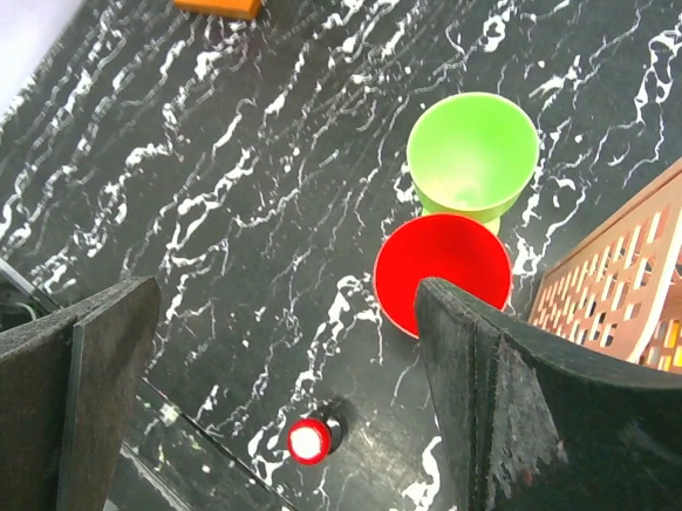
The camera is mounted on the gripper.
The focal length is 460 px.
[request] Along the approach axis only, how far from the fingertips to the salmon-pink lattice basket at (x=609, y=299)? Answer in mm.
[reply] 28 millimeters
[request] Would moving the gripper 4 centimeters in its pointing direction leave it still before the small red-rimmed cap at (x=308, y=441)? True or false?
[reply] false
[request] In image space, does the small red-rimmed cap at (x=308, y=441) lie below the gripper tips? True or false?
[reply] true
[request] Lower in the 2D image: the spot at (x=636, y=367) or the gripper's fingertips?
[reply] the spot at (x=636, y=367)
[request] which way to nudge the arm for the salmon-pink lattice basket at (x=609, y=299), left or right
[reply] right
